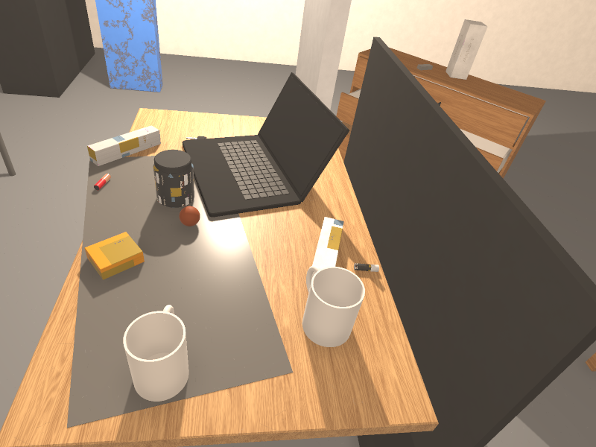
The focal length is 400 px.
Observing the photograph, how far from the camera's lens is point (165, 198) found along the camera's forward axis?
2.876 feet

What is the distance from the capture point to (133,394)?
0.575m

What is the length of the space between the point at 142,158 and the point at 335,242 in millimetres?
560

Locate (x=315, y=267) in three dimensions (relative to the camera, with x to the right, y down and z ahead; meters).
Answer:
(0.030, 0.075, 0.692)

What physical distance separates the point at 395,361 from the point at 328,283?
17.1cm

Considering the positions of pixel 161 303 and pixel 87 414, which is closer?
pixel 87 414

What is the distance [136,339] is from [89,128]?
2.203 metres

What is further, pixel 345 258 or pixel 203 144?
pixel 203 144

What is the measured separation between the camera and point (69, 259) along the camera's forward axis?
1.607 meters

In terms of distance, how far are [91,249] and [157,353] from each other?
24.9 cm

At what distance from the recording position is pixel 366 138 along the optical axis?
122.9cm

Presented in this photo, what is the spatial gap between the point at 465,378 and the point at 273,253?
420 mm

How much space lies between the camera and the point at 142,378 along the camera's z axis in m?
0.534

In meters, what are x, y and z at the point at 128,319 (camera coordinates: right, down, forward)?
(-0.282, 0.159, 0.668)

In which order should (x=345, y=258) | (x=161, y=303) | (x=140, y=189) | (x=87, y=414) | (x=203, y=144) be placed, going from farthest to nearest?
(x=203, y=144)
(x=140, y=189)
(x=345, y=258)
(x=161, y=303)
(x=87, y=414)

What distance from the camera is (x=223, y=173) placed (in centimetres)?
100.9

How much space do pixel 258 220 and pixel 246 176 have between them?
0.153 meters

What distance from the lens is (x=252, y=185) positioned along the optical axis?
3.229 ft

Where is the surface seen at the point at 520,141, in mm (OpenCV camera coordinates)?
(880, -326, 1590)

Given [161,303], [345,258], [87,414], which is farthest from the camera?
[345,258]

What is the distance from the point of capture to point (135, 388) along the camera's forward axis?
1.876 ft

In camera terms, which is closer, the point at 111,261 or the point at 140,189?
the point at 111,261

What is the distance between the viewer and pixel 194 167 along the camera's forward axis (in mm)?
1009
